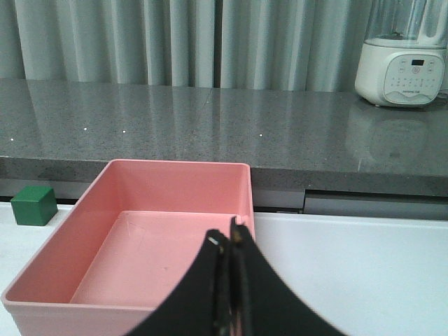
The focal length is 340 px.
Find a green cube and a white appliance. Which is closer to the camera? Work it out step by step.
Green cube: pixel (34, 204), depth ≈ 57.0 cm
White appliance: pixel (405, 59), depth ≈ 90.2 cm
Comparison: 57.0 < 90.2
Closer to the camera: green cube
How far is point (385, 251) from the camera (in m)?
0.55
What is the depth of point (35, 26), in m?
1.16
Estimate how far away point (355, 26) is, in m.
1.13
